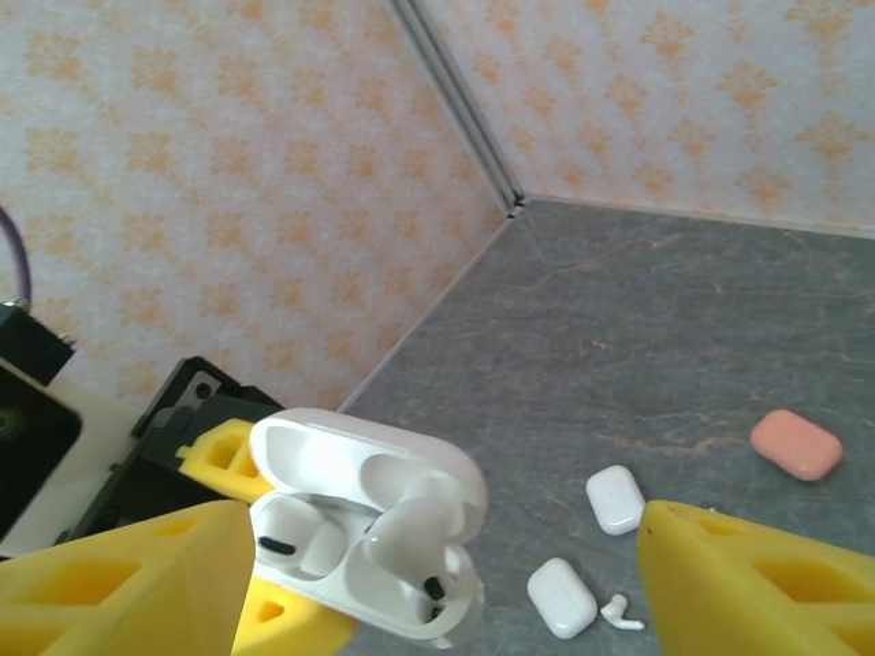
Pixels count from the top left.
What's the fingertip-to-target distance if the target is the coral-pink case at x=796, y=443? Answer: 439 millimetres
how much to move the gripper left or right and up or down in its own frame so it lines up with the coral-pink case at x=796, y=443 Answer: right 283 millimetres; down 200 millimetres
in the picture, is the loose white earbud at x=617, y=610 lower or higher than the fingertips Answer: lower
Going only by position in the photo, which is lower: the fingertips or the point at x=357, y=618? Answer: the point at x=357, y=618
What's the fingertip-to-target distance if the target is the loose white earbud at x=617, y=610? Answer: 406 millimetres
